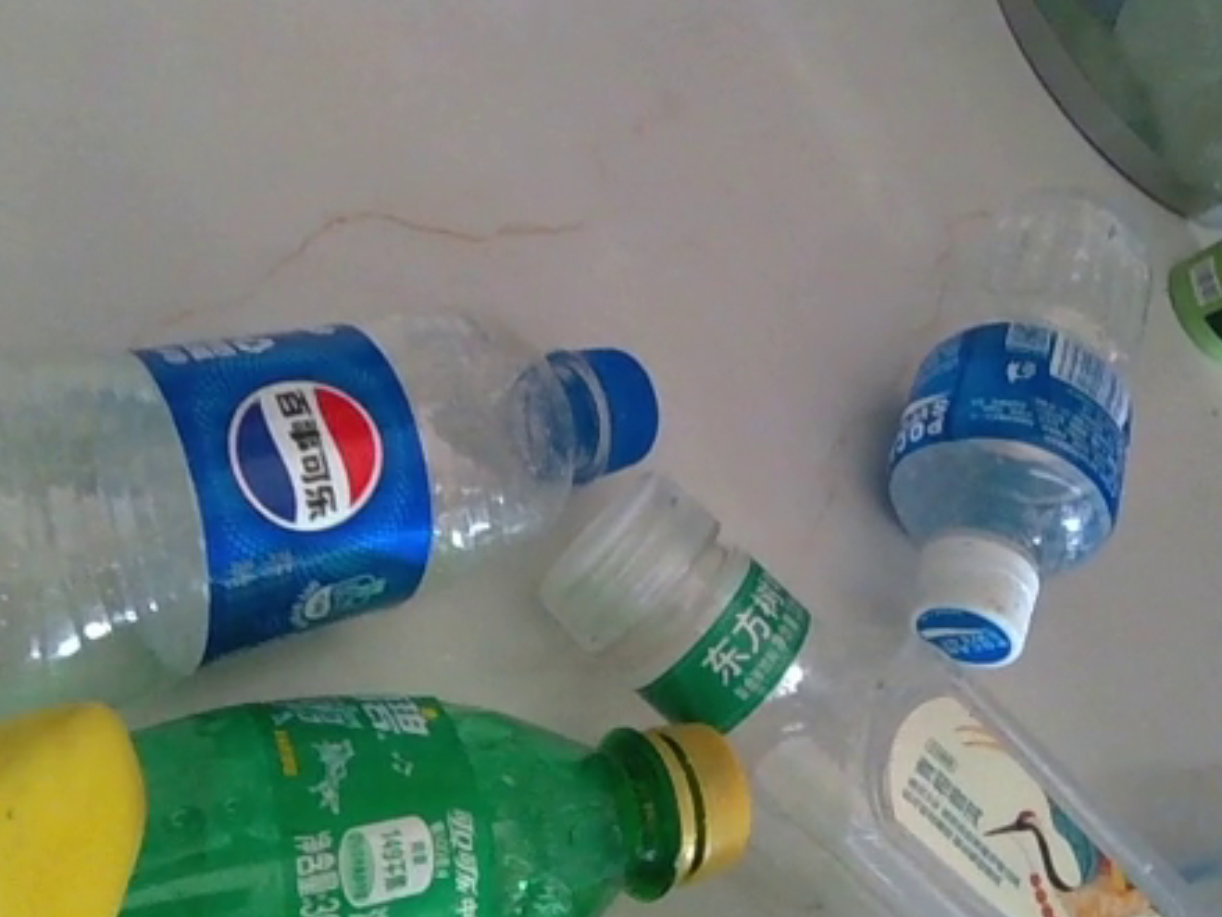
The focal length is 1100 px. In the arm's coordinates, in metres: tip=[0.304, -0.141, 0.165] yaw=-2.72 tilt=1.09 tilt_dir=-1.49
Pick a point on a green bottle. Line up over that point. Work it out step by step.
Green bottle: pixel (387, 854)
Where the gripper would land: (351, 856)
Offset right in the image ≈ 0.006 m
Offset up in the image ≈ 0.001 m
Image right, in the arm's axes = (cos(yaw), sin(yaw)) = (cos(-2.72), sin(-2.72)) = (-0.912, -0.409)
Image up, in the arm's axes = (-sin(yaw), cos(yaw)) = (0.409, -0.912)
Move = offset right * image right + offset up * image up = 0.006 * (-0.912, -0.409) + 0.001 * (0.409, -0.912) = (-0.005, -0.003) m
Target = tip + move = (0.304, -0.141) + (-0.005, -0.003) = (0.299, -0.144) m
Length of the move = sqrt((-0.005)^2 + (-0.003)^2) = 0.006 m
Lined up already (within 0.02 m)? 0.006 < 0.02, so yes
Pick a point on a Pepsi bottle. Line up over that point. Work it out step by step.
Pepsi bottle: pixel (190, 523)
Where the gripper would land: (351, 856)
Offset right in the image ≈ -0.031 m
Offset up in the image ≈ 0.047 m
Image right, in the arm's axes = (cos(yaw), sin(yaw)) = (cos(-2.72), sin(-2.72)) = (-0.912, -0.409)
Image up, in the arm's axes = (-sin(yaw), cos(yaw)) = (0.409, -0.912)
Move = offset right * image right + offset up * image up = -0.031 * (-0.912, -0.409) + 0.047 * (0.409, -0.912) = (0.047, -0.030) m
Target = tip + move = (0.304, -0.141) + (0.047, -0.030) = (0.351, -0.171) m
Length of the move = sqrt(0.047^2 + (-0.030)^2) = 0.056 m
Lined up already (within 0.02 m)? 0.056 >= 0.02, so no
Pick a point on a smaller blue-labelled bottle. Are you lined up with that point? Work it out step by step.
Smaller blue-labelled bottle: pixel (1015, 420)
Where the gripper would land: (351, 856)
Offset right in the image ≈ 0.163 m
Offset up in the image ≈ 0.114 m
Image right, in the arm's axes = (cos(yaw), sin(yaw)) = (cos(-2.72), sin(-2.72)) = (-0.912, -0.409)
Image up, in the arm's axes = (-sin(yaw), cos(yaw)) = (0.409, -0.912)
Move = offset right * image right + offset up * image up = 0.163 * (-0.912, -0.409) + 0.114 * (0.409, -0.912) = (-0.102, -0.171) m
Target = tip + move = (0.304, -0.141) + (-0.102, -0.171) = (0.202, -0.312) m
Length of the move = sqrt((-0.102)^2 + (-0.171)^2) = 0.199 m
Lined up (within 0.02 m)? 0.199 >= 0.02, so no
